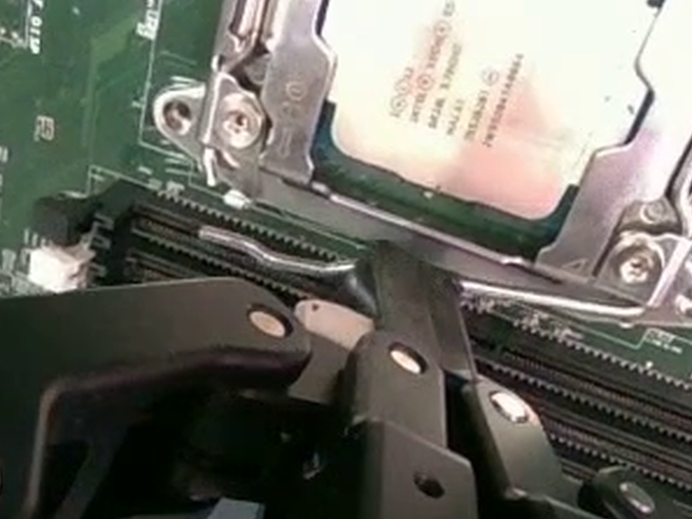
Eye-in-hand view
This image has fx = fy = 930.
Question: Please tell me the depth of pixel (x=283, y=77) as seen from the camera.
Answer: Approximately 0.153 m.

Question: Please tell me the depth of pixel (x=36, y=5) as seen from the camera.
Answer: Approximately 0.166 m.

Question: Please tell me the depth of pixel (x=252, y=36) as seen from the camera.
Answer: Approximately 0.152 m.

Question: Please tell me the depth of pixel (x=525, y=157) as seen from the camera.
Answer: Approximately 0.148 m.

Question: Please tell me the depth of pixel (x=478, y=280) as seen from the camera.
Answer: Approximately 0.164 m.

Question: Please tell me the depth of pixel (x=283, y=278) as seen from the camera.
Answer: Approximately 0.172 m.

